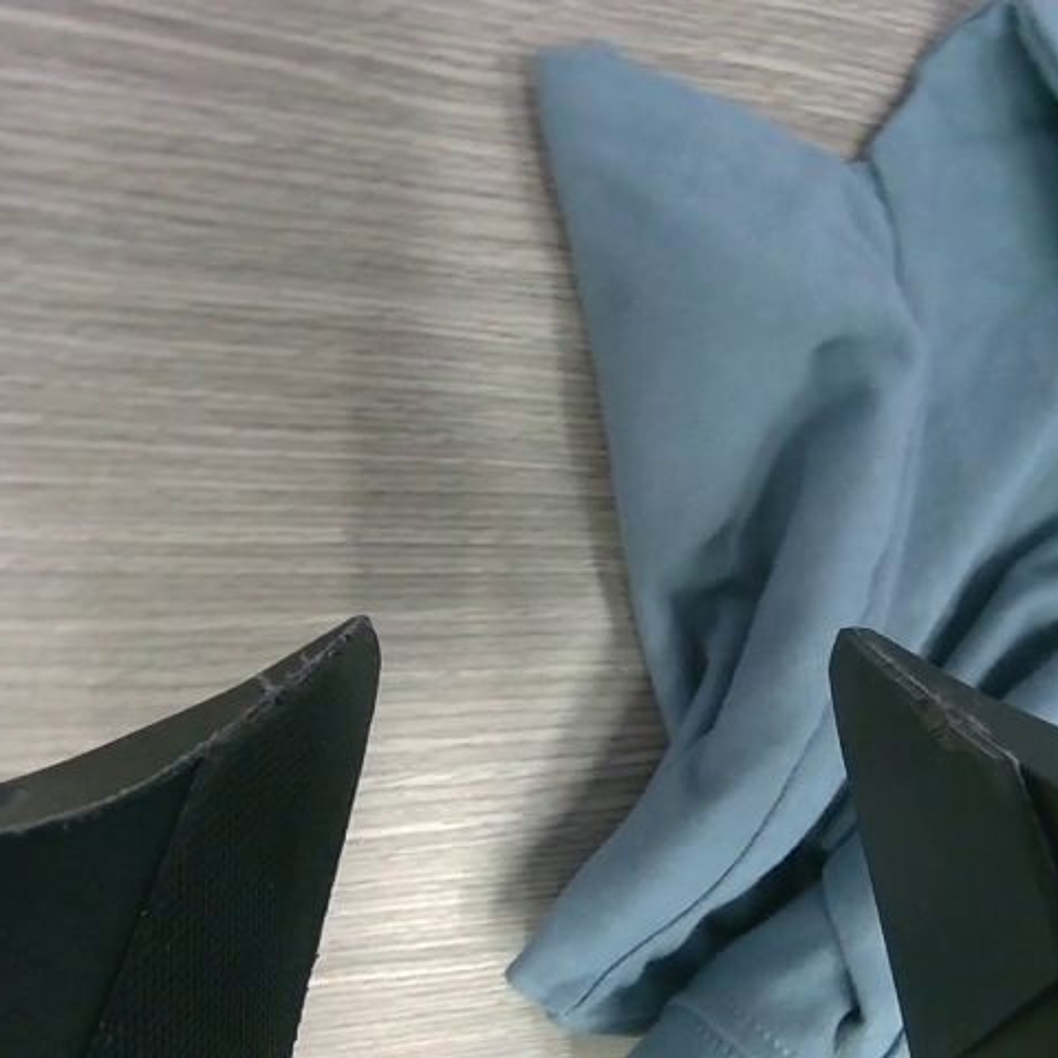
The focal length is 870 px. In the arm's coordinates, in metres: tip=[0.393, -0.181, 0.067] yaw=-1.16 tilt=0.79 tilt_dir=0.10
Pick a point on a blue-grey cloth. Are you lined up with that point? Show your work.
Blue-grey cloth: pixel (973, 391)
Going straight down, the gripper lands at: (545, 585)
Error right in the image ≈ 0.111 m
Error up in the image ≈ 0.045 m
Image right, in the arm's axes = (cos(yaw), sin(yaw)) = (cos(-1.16), sin(-1.16)) = (0.399, -0.917)
Image up, in the arm's axes = (-sin(yaw), cos(yaw)) = (0.917, 0.399)
Move = error right × image right + error up × image up = 0.111 × (0.399, -0.917) + 0.045 × (0.917, 0.399) = (0.086, -0.084) m
Goal = tip + move = (0.393, -0.181) + (0.086, -0.084) = (0.479, -0.265) m
Distance to move = √(0.086² + (-0.084)²) = 0.120 m
Lined up (within 0.02 m)? 0.120 ≥ 0.02, so no
